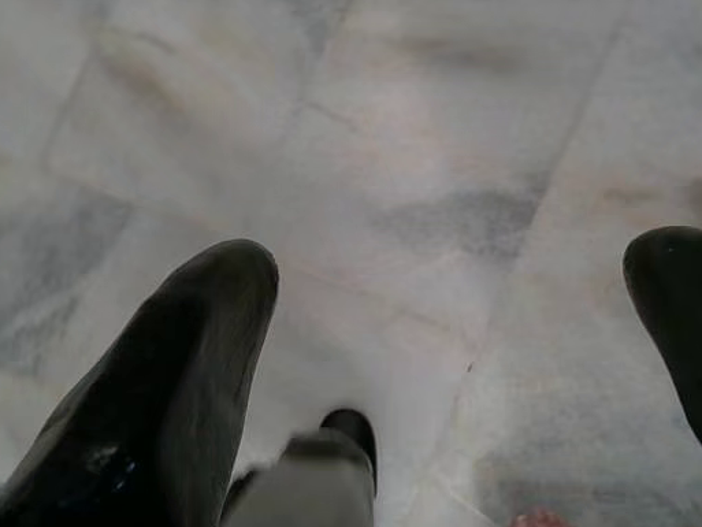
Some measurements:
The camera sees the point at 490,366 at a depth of 63.3 cm.
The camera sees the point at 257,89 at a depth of 67.7 cm.
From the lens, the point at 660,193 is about 64.0 cm away.
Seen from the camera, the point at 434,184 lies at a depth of 65.6 cm.
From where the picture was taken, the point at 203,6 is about 69.1 cm away.
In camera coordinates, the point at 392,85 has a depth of 66.9 cm.
